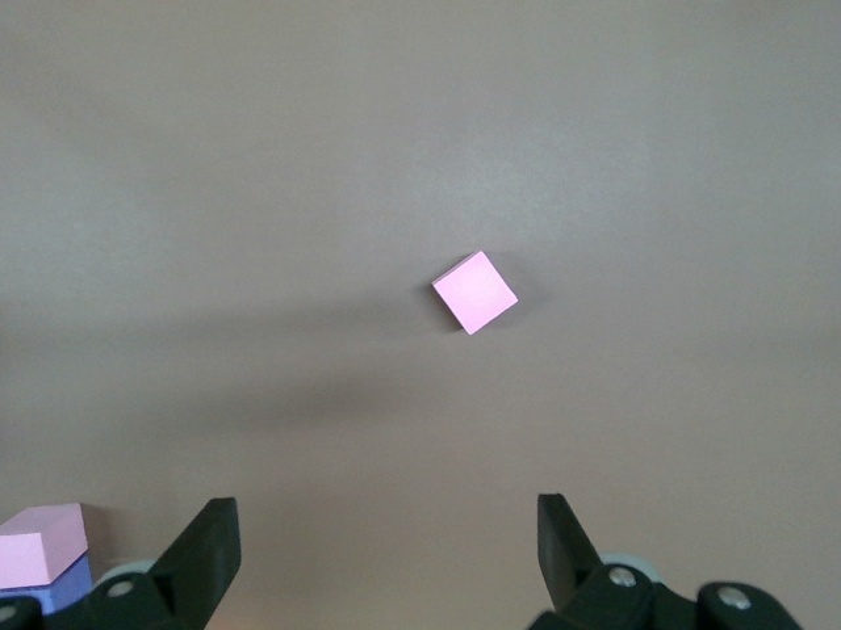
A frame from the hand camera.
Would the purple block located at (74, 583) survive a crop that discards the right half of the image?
Yes

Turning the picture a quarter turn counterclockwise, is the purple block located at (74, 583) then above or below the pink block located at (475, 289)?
Below

